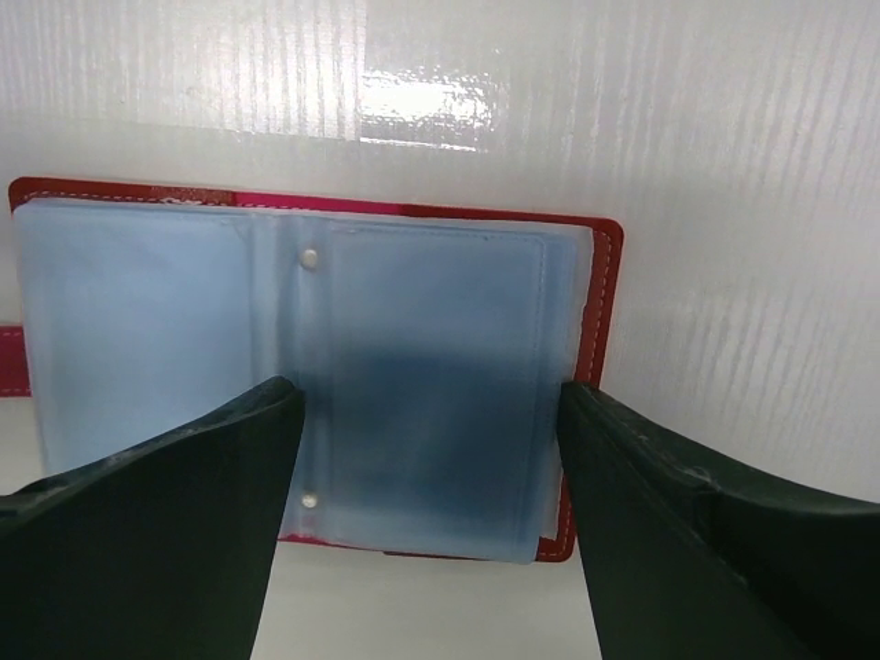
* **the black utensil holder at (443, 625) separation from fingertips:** No black utensil holder in this image
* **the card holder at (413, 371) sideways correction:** Left by 4 mm
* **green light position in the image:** Not visible
